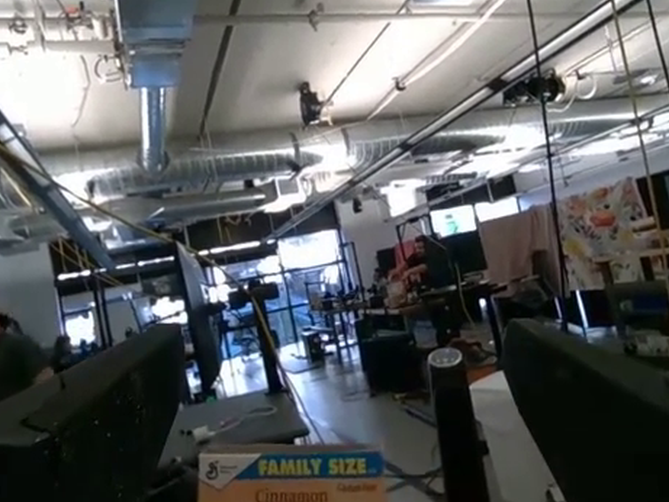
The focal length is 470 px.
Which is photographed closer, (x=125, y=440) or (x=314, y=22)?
(x=125, y=440)

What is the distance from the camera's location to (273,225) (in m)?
5.43

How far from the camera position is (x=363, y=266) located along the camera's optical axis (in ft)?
17.30

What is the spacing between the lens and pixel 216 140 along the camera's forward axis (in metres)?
4.52

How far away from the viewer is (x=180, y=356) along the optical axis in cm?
10.0

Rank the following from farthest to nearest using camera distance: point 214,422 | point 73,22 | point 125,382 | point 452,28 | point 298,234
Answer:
point 298,234, point 452,28, point 73,22, point 214,422, point 125,382

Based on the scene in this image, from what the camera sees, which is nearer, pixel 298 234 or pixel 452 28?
pixel 452 28

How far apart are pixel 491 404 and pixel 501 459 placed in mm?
292

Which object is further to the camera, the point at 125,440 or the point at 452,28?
the point at 452,28

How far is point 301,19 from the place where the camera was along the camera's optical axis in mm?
3177

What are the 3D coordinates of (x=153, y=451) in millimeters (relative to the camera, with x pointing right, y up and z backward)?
(-34, -37, -85)

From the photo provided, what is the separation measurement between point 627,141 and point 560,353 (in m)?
5.97

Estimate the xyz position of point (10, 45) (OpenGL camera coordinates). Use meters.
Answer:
(-1.890, 1.201, -2.619)

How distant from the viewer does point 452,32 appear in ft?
12.37

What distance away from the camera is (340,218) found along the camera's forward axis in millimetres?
5406

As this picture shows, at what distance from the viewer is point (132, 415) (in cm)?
7.6

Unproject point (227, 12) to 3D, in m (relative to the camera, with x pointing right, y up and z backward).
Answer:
(-0.705, 1.563, -3.036)

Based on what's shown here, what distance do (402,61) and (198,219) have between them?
9.372ft

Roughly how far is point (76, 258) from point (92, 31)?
2.94 m

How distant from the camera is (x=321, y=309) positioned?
5273 mm

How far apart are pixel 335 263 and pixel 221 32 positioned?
109.73 inches

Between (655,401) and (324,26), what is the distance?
12.184 feet

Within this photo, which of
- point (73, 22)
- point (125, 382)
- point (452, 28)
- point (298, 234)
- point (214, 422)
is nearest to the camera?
point (125, 382)
